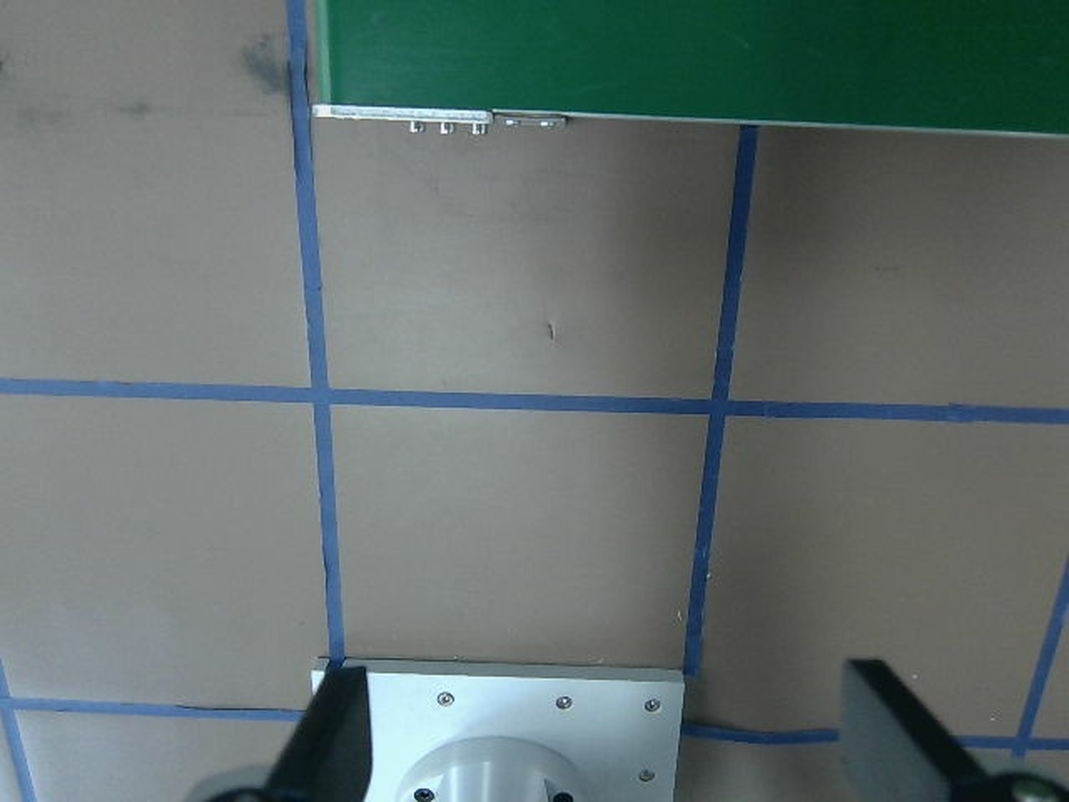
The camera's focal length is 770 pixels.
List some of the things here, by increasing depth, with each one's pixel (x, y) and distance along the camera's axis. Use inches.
1. green board: [996, 65]; 13.3 in
2. silver metal plate: [354, 112]; 13.6 in
3. silver metal plate: [620, 727]; 20.8 in

